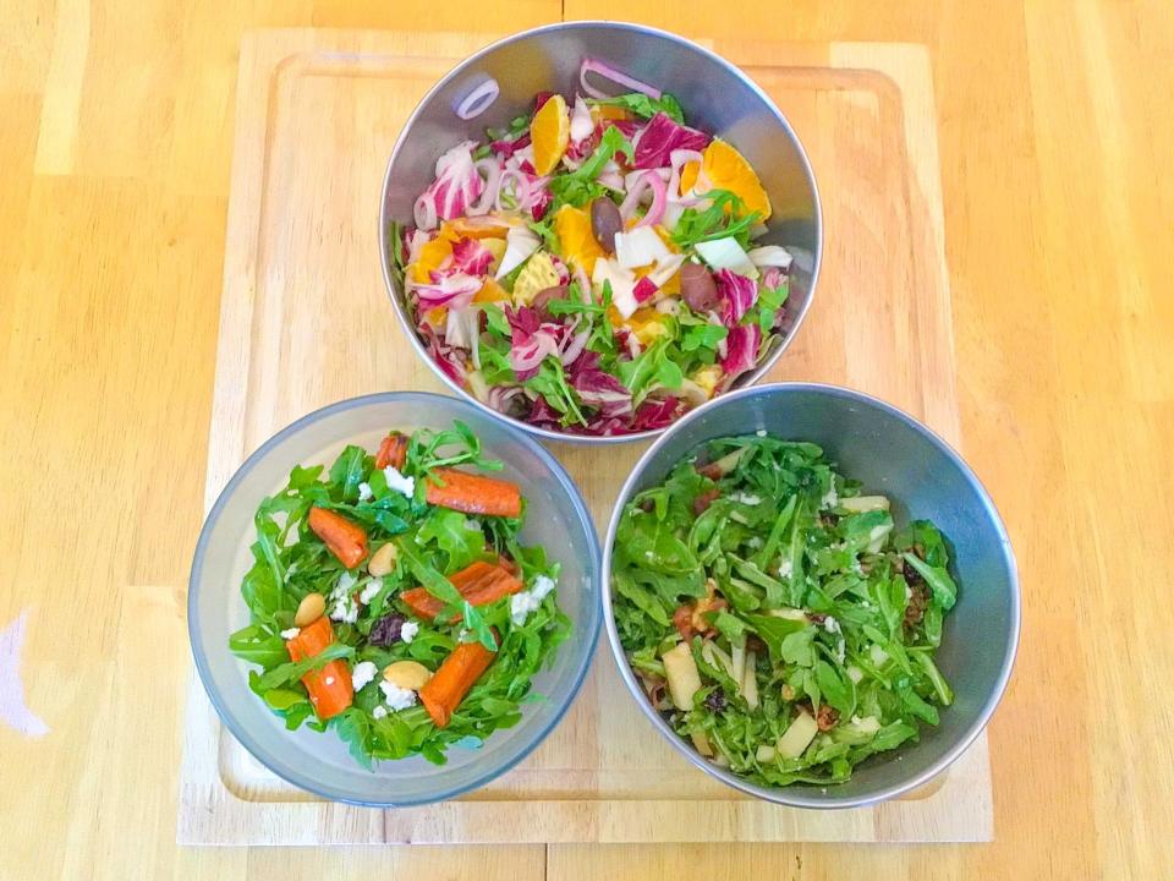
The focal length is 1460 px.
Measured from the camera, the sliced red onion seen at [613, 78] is 30.4 inches away.
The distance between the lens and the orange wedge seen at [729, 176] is 30.0 inches.
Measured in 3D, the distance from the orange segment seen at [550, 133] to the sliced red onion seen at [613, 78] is 1.8 inches.
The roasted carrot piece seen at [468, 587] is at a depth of 27.3 inches.
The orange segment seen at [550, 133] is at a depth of 30.0 inches.
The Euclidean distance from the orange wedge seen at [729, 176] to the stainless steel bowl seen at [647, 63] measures 2.9 inches.
